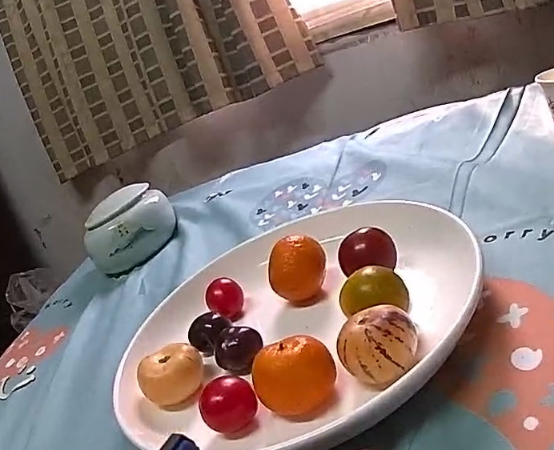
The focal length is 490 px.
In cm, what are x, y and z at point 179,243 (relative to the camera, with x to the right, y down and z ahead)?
(-12.8, 2.1, 63.7)

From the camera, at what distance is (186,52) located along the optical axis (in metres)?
1.076

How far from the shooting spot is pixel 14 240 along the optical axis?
65.43 inches

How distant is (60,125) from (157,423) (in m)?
1.325

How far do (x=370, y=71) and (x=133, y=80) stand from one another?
2.086ft

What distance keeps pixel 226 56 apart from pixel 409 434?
103.6cm

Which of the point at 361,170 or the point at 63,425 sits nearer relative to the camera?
the point at 63,425

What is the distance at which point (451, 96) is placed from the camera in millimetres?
1085

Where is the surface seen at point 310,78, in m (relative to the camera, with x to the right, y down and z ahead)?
(0.067, -0.358, 1.178)

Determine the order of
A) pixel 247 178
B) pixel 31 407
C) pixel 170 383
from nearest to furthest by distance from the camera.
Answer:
pixel 170 383, pixel 31 407, pixel 247 178

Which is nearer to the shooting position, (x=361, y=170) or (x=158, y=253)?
(x=361, y=170)

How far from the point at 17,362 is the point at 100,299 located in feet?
0.463

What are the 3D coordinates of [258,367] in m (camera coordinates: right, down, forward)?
(-0.012, 0.074, 0.252)

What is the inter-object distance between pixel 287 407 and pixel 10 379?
444 millimetres

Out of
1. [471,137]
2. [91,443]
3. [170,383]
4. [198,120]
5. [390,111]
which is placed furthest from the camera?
[198,120]

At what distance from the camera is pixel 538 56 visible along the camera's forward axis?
0.966 meters

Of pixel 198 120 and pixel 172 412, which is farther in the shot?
pixel 198 120

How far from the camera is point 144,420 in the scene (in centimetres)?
28.4

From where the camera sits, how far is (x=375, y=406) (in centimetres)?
19.5

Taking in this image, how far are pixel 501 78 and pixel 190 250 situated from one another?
837 mm

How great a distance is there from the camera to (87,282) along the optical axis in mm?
691

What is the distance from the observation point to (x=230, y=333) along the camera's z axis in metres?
0.312

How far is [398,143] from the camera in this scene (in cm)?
58.4
